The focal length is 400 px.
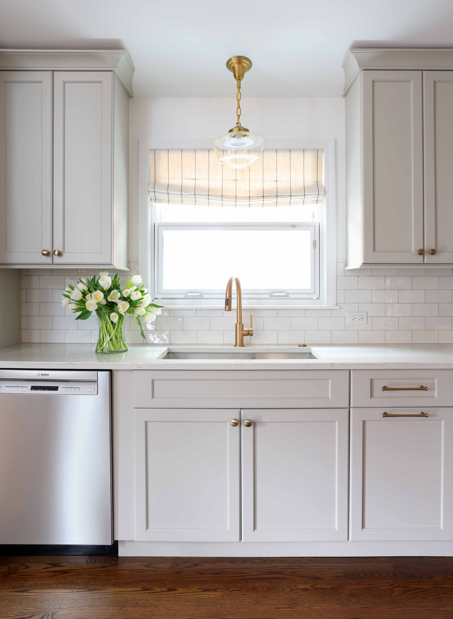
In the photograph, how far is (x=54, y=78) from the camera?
2158mm

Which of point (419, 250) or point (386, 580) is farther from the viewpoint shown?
point (419, 250)

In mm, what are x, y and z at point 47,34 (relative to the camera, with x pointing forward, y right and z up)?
(2049, -931, 1425)

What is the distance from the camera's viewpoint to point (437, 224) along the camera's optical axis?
218 centimetres

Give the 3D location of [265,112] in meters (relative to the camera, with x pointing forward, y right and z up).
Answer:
(2.52, 0.25, 1.26)

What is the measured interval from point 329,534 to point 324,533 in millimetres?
27

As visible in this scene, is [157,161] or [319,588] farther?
[157,161]

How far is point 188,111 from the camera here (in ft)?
8.30

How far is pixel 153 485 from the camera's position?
186cm

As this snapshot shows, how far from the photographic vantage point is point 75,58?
215cm

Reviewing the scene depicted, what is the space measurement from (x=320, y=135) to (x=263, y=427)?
185 cm

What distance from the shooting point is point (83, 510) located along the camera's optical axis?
6.10 ft

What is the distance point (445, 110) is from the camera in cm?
216

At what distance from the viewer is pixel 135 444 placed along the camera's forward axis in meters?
1.86

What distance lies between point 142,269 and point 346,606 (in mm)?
2020

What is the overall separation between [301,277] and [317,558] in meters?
1.57

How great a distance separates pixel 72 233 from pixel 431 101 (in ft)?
6.86

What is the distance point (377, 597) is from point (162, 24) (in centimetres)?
281

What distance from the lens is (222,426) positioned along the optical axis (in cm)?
186

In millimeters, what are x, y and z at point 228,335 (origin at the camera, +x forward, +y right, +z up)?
(2531, 16, -167)

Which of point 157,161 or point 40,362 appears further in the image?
point 157,161
